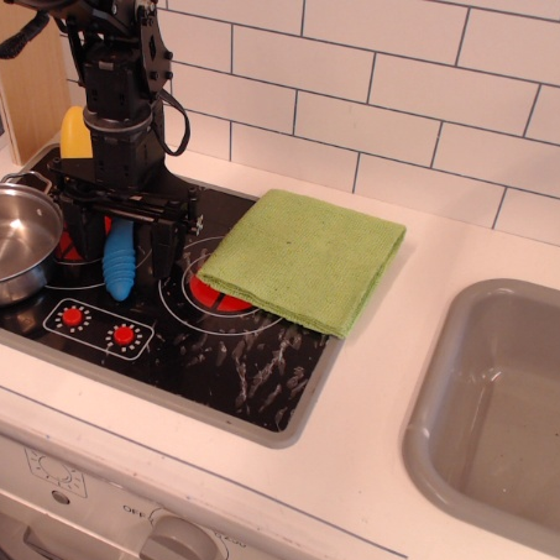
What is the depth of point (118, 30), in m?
0.363
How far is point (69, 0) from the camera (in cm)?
31.1
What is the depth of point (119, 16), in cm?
35.9
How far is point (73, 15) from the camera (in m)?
0.351
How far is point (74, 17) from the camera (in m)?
0.357
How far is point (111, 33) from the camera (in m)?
0.378
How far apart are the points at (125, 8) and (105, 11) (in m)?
0.014
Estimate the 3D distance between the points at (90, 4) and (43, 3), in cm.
3.4
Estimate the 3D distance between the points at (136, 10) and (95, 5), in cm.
3.3
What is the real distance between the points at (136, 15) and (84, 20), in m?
0.031
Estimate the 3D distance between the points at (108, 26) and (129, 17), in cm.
1.6
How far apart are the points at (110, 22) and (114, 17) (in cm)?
0.4
